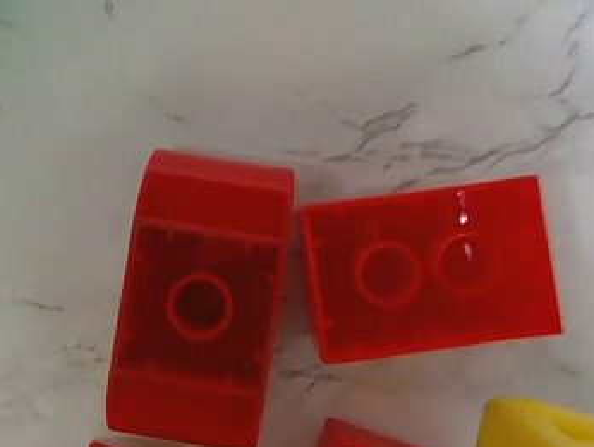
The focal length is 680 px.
Is the small red two-stud plastic brick seen at [442, 267] lost if only the right half of the frame is kept?
no
With the gripper at the image centre, which of its sides is less likely to bump the small red two-stud plastic brick seen at [442, 267], right or left?
left
